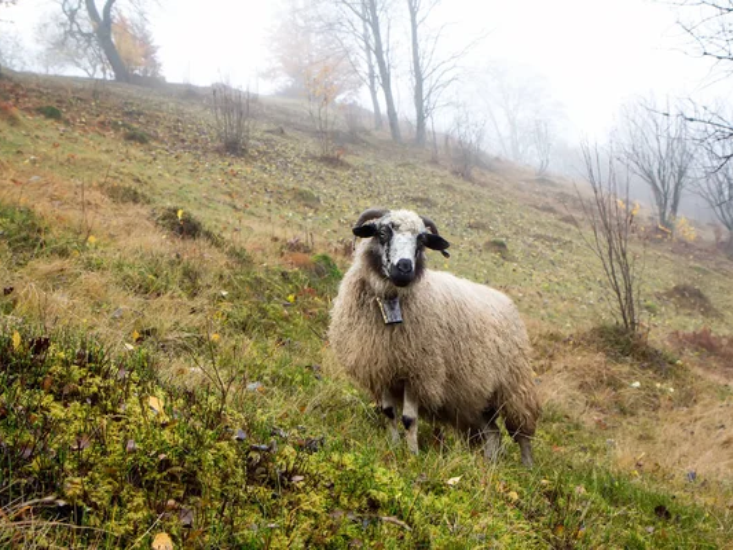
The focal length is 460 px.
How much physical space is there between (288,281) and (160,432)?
5.78 metres

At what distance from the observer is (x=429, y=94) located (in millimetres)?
32371

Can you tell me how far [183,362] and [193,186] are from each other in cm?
1048

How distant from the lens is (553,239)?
64.1 ft

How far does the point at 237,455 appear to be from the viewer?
2.11 m

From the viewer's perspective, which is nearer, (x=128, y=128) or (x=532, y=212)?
(x=128, y=128)

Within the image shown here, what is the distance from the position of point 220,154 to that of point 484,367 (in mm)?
15697

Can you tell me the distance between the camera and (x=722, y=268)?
23.9 meters

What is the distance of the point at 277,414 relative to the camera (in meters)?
3.04

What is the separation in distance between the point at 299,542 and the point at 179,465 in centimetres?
61

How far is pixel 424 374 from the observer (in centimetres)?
393

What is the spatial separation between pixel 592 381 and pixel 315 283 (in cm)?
523

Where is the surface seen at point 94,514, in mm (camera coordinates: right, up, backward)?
(-935, -823, -1577)

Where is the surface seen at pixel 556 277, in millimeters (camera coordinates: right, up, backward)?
(6294, -65, -15134)

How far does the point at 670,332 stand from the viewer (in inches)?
502

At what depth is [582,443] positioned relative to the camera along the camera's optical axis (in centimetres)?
611

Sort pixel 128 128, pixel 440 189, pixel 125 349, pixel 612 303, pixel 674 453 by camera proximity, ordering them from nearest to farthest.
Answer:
pixel 125 349, pixel 674 453, pixel 612 303, pixel 128 128, pixel 440 189

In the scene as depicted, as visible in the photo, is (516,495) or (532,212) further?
(532,212)

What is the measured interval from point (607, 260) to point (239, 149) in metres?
15.2

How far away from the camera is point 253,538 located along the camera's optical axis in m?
1.70

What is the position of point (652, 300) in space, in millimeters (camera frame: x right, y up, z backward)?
(9805, -869, -15616)

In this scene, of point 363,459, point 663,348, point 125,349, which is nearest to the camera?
point 363,459
